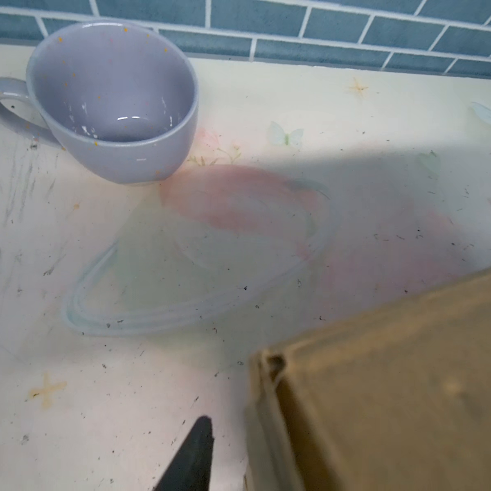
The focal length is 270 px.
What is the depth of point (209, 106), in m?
0.320
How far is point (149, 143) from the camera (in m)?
0.196
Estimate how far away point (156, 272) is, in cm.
24.6
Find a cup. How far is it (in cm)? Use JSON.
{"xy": [110, 87], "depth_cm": 25.8}
